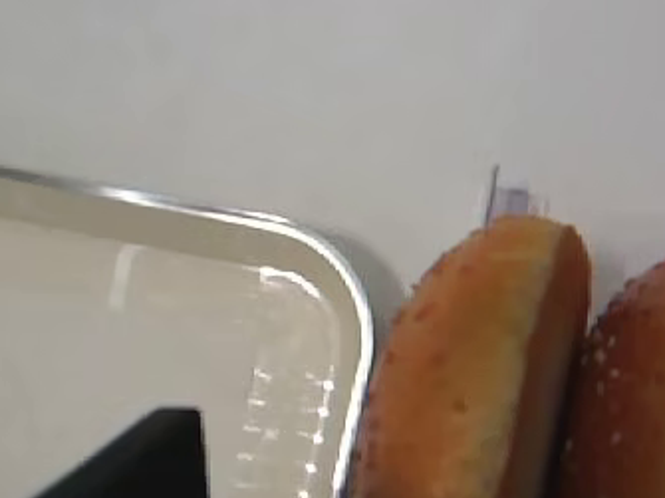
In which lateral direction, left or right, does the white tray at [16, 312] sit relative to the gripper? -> Left.
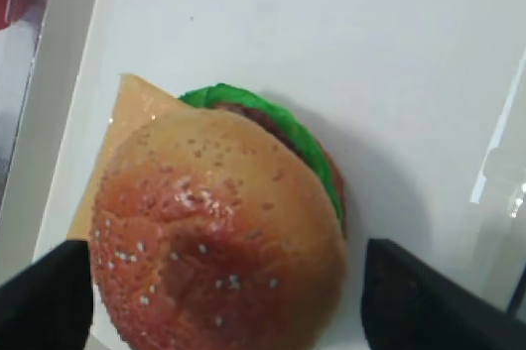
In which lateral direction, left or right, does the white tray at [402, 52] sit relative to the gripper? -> Right.
